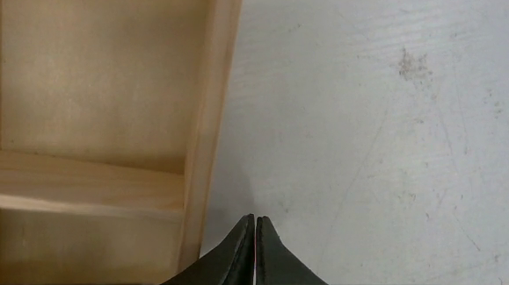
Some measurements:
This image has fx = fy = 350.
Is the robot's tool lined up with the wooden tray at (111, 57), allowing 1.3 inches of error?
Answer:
No.
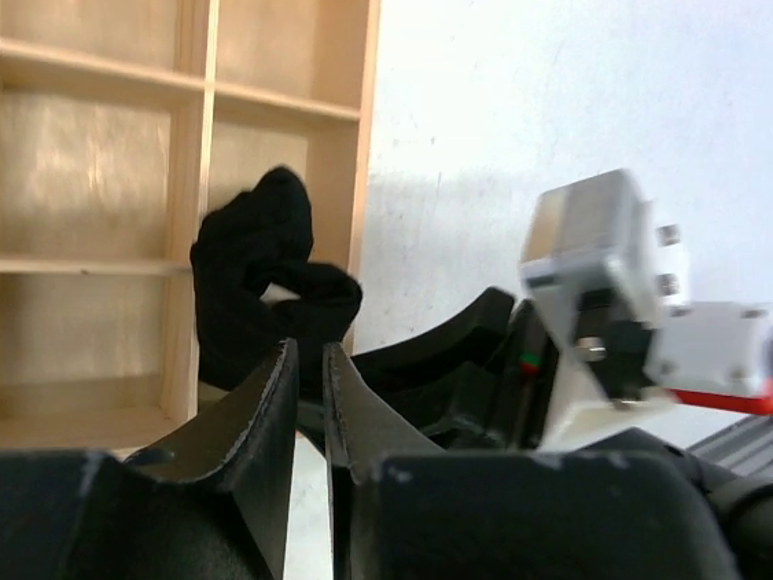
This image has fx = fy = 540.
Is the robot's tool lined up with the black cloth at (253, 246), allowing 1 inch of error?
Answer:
No.
